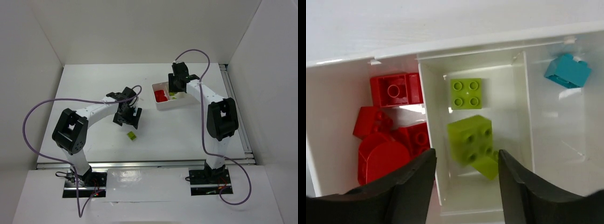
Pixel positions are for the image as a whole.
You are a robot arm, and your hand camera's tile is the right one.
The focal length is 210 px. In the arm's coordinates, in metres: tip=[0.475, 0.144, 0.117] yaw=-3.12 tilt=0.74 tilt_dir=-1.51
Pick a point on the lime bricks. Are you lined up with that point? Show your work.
Lime bricks: at (469, 139)
Going straight down, the gripper lands at: (470, 139)
Error right in the image: about -0.001 m
Error up in the image: about -0.001 m
Image right, in the arm's axes = (cos(yaw), sin(yaw)) = (cos(-3.12), sin(-3.12)) = (-1.000, -0.022)
Image up, in the arm's axes = (-sin(yaw), cos(yaw)) = (0.022, -1.000)
Move = error right * image right + error up * image up = -0.001 * (-1.000, -0.022) + (-0.001) * (0.022, -1.000) = (0.001, 0.001) m
New position = tip + move = (0.475, 0.144) + (0.001, 0.001) = (0.476, 0.145) m
Distance to move = sqrt(0.001^2 + 0.001^2) = 0.001 m
Lined up (within 0.02 m)? 0.001 < 0.02, so yes
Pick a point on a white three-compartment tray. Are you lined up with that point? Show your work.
White three-compartment tray: at (459, 51)
Going straight down, the gripper lands at: (470, 139)
Error right in the image: about -0.005 m
Error up in the image: about 0.073 m
Image right, in the arm's axes = (cos(yaw), sin(yaw)) = (cos(-3.12), sin(-3.12)) = (-1.000, -0.022)
Image up, in the arm's axes = (-sin(yaw), cos(yaw)) = (0.022, -1.000)
Move = error right * image right + error up * image up = -0.005 * (-1.000, -0.022) + 0.073 * (0.022, -1.000) = (0.007, -0.073) m
New position = tip + move = (0.475, 0.144) + (0.007, -0.073) = (0.482, 0.071) m
Distance to move = sqrt(0.007^2 + (-0.073)^2) = 0.073 m
Lined up (within 0.02 m)? 0.073 >= 0.02, so no
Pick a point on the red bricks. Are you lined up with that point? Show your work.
Red bricks: at (388, 128)
Going straight down, the gripper lands at: (470, 139)
Error right in the image: about -0.089 m
Error up in the image: about 0.008 m
Image right, in the arm's axes = (cos(yaw), sin(yaw)) = (cos(-3.12), sin(-3.12)) = (-1.000, -0.022)
Image up, in the arm's axes = (-sin(yaw), cos(yaw)) = (0.022, -1.000)
Move = error right * image right + error up * image up = -0.089 * (-1.000, -0.022) + 0.008 * (0.022, -1.000) = (0.089, -0.006) m
New position = tip + move = (0.475, 0.144) + (0.089, -0.006) = (0.564, 0.138) m
Distance to move = sqrt(0.089^2 + (-0.006)^2) = 0.089 m
Lined up (within 0.02 m)? 0.089 >= 0.02, so no
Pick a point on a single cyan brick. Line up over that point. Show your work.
Single cyan brick: at (567, 71)
Going straight down, the gripper lands at: (470, 139)
Error right in the image: about 0.092 m
Error up in the image: about 0.065 m
Image right, in the arm's axes = (cos(yaw), sin(yaw)) = (cos(-3.12), sin(-3.12)) = (-1.000, -0.022)
Image up, in the arm's axes = (-sin(yaw), cos(yaw)) = (0.022, -1.000)
Move = error right * image right + error up * image up = 0.092 * (-1.000, -0.022) + 0.065 * (0.022, -1.000) = (-0.091, -0.067) m
New position = tip + move = (0.475, 0.144) + (-0.091, -0.067) = (0.384, 0.077) m
Distance to move = sqrt((-0.091)^2 + (-0.067)^2) = 0.113 m
Lined up before moving (within 0.02 m)? 0.113 >= 0.02, so no
